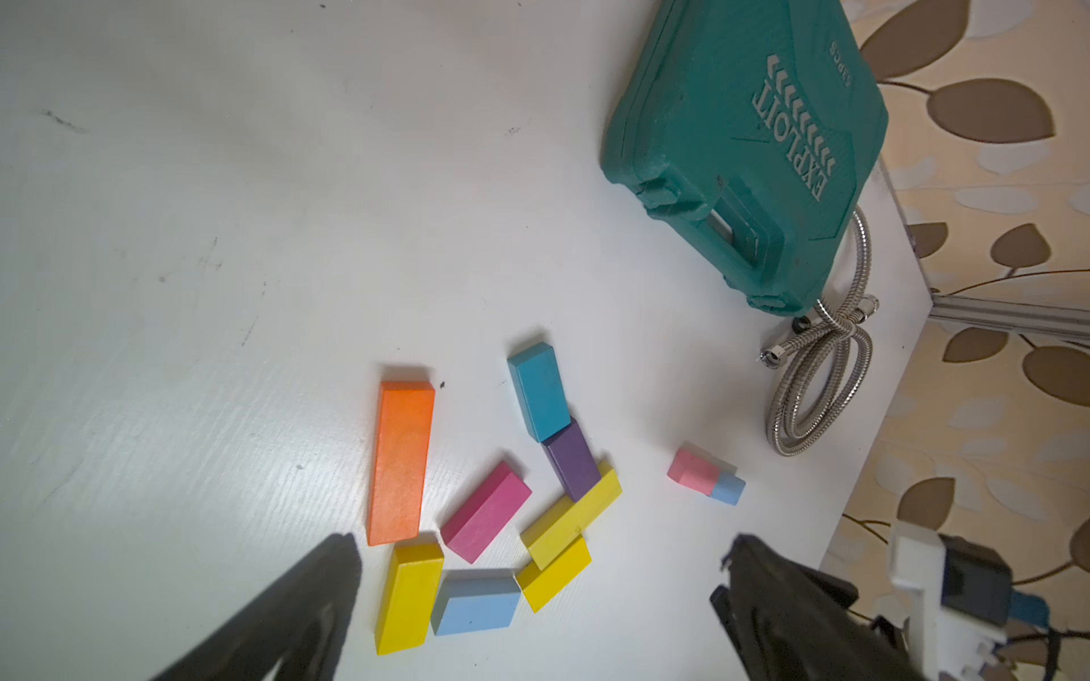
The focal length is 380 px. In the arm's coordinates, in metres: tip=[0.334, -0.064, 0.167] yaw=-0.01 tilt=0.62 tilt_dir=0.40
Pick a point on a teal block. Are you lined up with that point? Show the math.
Teal block: at (537, 391)
Spot straight below the gripper: (404, 384)
Error right in the picture ≈ 0.083 m
Error up in the picture ≈ -0.020 m
Picture right, in the arm's axes = (cos(yaw), sin(yaw)) = (cos(-0.01), sin(-0.01)) = (1.000, -0.010)
Picture up, in the arm's axes = (-sin(yaw), cos(yaw)) = (0.010, 1.000)
Move = error right × picture right + error up × picture up = 0.083 × (1.000, -0.010) + (-0.020) × (0.010, 1.000) = (0.083, -0.021) m
Target = tip + move = (0.334, -0.064) + (0.083, -0.021) = (0.417, -0.085) m
Length of the move = √(0.083² + (-0.021)²) = 0.086 m
Lined up (within 0.02 m)? 0.086 ≥ 0.02, so no
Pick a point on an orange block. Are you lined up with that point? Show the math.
Orange block: at (401, 464)
Spot straight below the gripper: (404, 384)
Error right in the picture ≈ -0.007 m
Error up in the picture ≈ -0.043 m
Picture right, in the arm's axes = (cos(yaw), sin(yaw)) = (cos(-0.01), sin(-0.01)) = (1.000, -0.010)
Picture up, in the arm's axes = (-sin(yaw), cos(yaw)) = (0.010, 1.000)
Move = error right × picture right + error up × picture up = -0.007 × (1.000, -0.010) + (-0.043) × (0.010, 1.000) = (-0.007, -0.043) m
Target = tip + move = (0.334, -0.064) + (-0.007, -0.043) = (0.327, -0.107) m
Length of the move = √((-0.007)² + (-0.043)²) = 0.044 m
Lined up (within 0.02 m)? 0.044 ≥ 0.02, so no
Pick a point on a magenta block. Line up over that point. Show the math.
Magenta block: at (485, 512)
Spot straight below the gripper: (404, 384)
Error right in the picture ≈ 0.044 m
Error up in the picture ≈ -0.094 m
Picture right, in the arm's axes = (cos(yaw), sin(yaw)) = (cos(-0.01), sin(-0.01)) = (1.000, -0.010)
Picture up, in the arm's axes = (-sin(yaw), cos(yaw)) = (0.010, 1.000)
Move = error right × picture right + error up × picture up = 0.044 × (1.000, -0.010) + (-0.094) × (0.010, 1.000) = (0.043, -0.094) m
Target = tip + move = (0.334, -0.064) + (0.043, -0.094) = (0.377, -0.158) m
Length of the move = √(0.043² + (-0.094)²) = 0.103 m
Lined up before the move (within 0.02 m)? 0.103 ≥ 0.02, so no
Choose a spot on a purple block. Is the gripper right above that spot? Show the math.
Purple block: at (570, 458)
Spot straight below the gripper: (404, 384)
Error right in the picture ≈ 0.114 m
Error up in the picture ≈ -0.077 m
Picture right, in the arm's axes = (cos(yaw), sin(yaw)) = (cos(-0.01), sin(-0.01)) = (1.000, -0.010)
Picture up, in the arm's axes = (-sin(yaw), cos(yaw)) = (0.010, 1.000)
Move = error right × picture right + error up × picture up = 0.114 × (1.000, -0.010) + (-0.077) × (0.010, 1.000) = (0.113, -0.078) m
Target = tip + move = (0.334, -0.064) + (0.113, -0.078) = (0.447, -0.142) m
Length of the move = √(0.113² + (-0.078)²) = 0.137 m
Lined up (within 0.02 m)? 0.137 ≥ 0.02, so no
